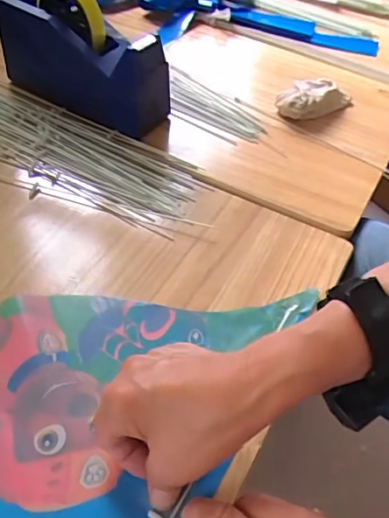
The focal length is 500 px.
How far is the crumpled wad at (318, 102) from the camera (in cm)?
59.0
